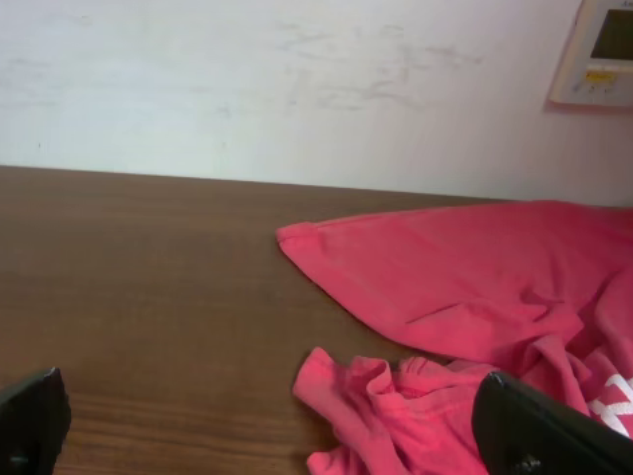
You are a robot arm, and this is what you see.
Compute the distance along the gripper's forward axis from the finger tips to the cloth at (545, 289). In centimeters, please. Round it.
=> 30 centimeters
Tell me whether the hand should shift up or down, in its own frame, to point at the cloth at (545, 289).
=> down
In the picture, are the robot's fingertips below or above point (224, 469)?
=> above
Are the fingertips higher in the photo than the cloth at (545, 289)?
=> no
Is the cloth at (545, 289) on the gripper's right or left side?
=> right
